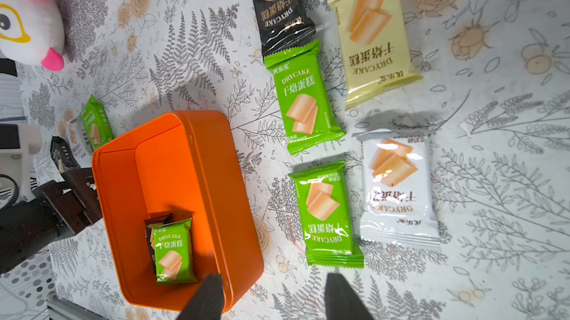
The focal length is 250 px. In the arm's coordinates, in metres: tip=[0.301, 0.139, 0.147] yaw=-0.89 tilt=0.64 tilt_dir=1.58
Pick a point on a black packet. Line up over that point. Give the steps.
Black packet: pixel (285, 25)
Going straight down, the gripper lands at: (351, 202)
Error right in the picture ≈ -0.055 m
Error up in the picture ≈ 0.135 m
Picture right, in the arm's axes = (cos(yaw), sin(yaw)) = (cos(-0.89), sin(-0.89)) = (0.629, -0.777)
Picture up, in the arm's axes = (-sin(yaw), cos(yaw)) = (0.777, 0.629)
Move = error right × picture right + error up × picture up = -0.055 × (0.629, -0.777) + 0.135 × (0.777, 0.629) = (0.070, 0.128) m
New position = tip + move = (0.301, 0.139) + (0.070, 0.128) = (0.371, 0.267) m
Distance to move = √(0.070² + 0.128²) = 0.146 m
Lined up to begin with (within 0.02 m)? 0.146 ≥ 0.02, so no
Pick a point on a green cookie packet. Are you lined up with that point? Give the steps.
Green cookie packet: pixel (322, 194)
Going straight down, the gripper lands at: (351, 202)
Error right in the picture ≈ -0.022 m
Error up in the picture ≈ 0.004 m
Picture right, in the arm's axes = (cos(yaw), sin(yaw)) = (cos(-0.89), sin(-0.89)) = (0.629, -0.777)
Picture up, in the arm's axes = (-sin(yaw), cos(yaw)) = (0.777, 0.629)
Move = error right × picture right + error up × picture up = -0.022 × (0.629, -0.777) + 0.004 × (0.777, 0.629) = (-0.011, 0.020) m
New position = tip + move = (0.301, 0.139) + (-0.011, 0.020) = (0.290, 0.159) m
Distance to move = √((-0.011)² + 0.020²) = 0.023 m
Lined up (within 0.02 m)? 0.023 ≥ 0.02, so no
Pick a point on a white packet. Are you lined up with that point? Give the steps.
White packet: pixel (398, 219)
Going straight down, the gripper lands at: (351, 202)
Error right in the picture ≈ 0.035 m
Error up in the picture ≈ -0.005 m
Picture right, in the arm's axes = (cos(yaw), sin(yaw)) = (cos(-0.89), sin(-0.89)) = (0.629, -0.777)
Picture up, in the arm's axes = (-sin(yaw), cos(yaw)) = (0.777, 0.629)
Move = error right × picture right + error up × picture up = 0.035 × (0.629, -0.777) + (-0.005) × (0.777, 0.629) = (0.018, -0.030) m
New position = tip + move = (0.301, 0.139) + (0.018, -0.030) = (0.319, 0.109) m
Distance to move = √(0.018² + (-0.030)²) = 0.035 m
Lined up (within 0.02 m)? 0.035 ≥ 0.02, so no
